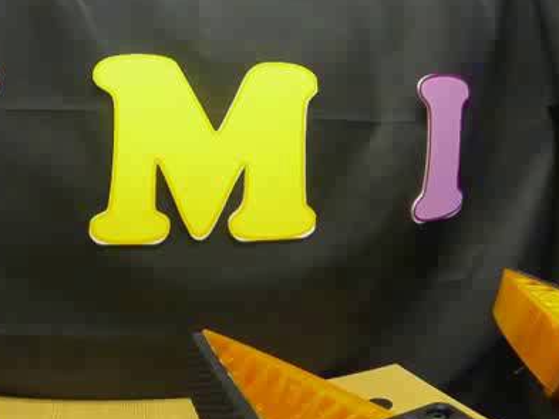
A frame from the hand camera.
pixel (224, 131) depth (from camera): 25.9 in
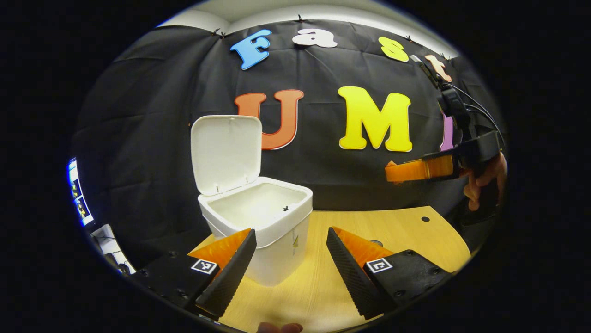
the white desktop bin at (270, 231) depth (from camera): 8.2 in
